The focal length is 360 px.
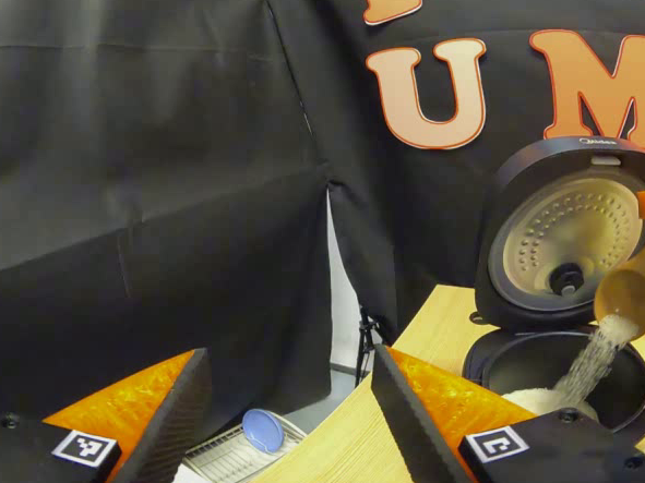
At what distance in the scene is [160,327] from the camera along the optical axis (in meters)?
0.60

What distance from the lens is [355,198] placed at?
1116 mm

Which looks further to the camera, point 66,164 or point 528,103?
point 528,103

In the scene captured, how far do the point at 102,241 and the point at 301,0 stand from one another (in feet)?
3.38

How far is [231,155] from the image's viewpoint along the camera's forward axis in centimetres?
76.0

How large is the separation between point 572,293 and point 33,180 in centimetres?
75.3

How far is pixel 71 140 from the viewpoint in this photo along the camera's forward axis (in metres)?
0.43

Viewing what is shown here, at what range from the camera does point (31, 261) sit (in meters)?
0.38

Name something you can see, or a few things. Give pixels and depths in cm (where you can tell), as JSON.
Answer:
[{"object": "dark rice cooker", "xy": [559, 363], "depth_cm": 35.4}, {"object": "blue lid", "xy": [261, 432], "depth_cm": 99.3}, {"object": "wooden spoon", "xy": [632, 293]}]

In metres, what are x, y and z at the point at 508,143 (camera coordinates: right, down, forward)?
(0.455, -0.254, 0.727)

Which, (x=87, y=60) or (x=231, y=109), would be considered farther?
(x=231, y=109)

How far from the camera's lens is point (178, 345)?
64.4 centimetres

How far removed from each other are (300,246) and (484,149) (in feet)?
1.96

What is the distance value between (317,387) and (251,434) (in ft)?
1.31

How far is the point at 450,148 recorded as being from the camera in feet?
2.74

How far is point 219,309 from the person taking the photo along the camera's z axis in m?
0.75

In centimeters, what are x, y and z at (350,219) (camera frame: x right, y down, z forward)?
(9.5, -8.1, 114.9)

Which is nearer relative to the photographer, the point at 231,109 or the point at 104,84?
the point at 104,84
